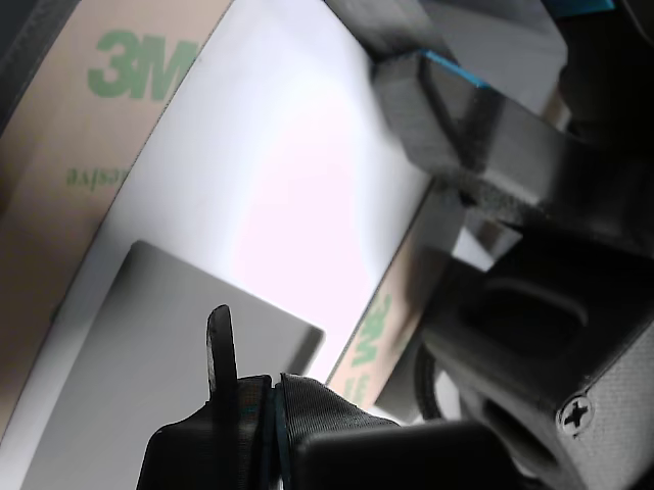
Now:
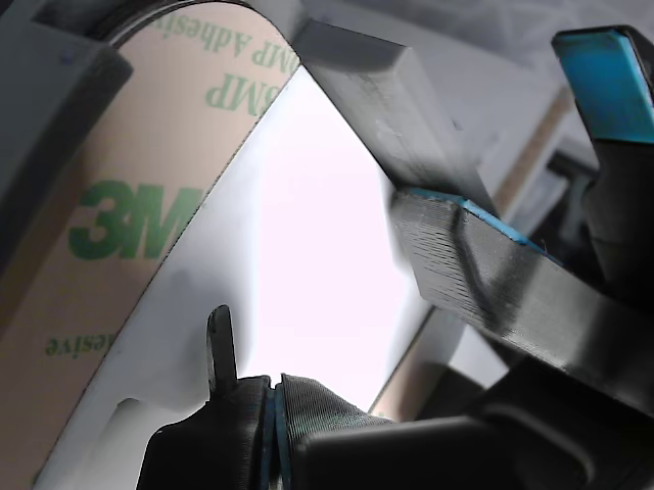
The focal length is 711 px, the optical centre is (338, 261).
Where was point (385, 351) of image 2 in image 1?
[385, 227]
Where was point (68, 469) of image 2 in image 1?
[87, 311]
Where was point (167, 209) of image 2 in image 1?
[168, 58]
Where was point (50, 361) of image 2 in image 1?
[70, 191]
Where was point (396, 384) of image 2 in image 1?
[400, 268]
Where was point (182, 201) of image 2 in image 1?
[181, 52]
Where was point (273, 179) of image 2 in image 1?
[259, 42]
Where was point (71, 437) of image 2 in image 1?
[89, 275]
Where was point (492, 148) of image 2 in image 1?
hidden
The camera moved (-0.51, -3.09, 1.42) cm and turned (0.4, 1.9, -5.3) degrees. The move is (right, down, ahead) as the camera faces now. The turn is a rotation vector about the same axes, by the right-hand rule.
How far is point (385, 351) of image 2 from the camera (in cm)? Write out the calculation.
Match in image 1: (385, 227)
Lens distortion: small
Without the rotation = (385, 227) rotated by (-0.4, -1.9, 5.3) degrees = (364, 235)
Disparity in y = 235 - 351 = -116 px
Pixels from centre = 235 - 261 = -26 px
Depth = (focal length * move down - pixels from centre * move ahead) / disparity = (711 * (-3.09) - (-26) * 1.42) / (-116) = (-2196.99 - (-36.92)) / (-116) = -2160.07 / (-116) = 18.6 cm
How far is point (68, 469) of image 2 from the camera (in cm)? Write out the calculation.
Match in image 1: (87, 311)
Lens distortion: too large to triangulate
Depth ~ 11.0 cm
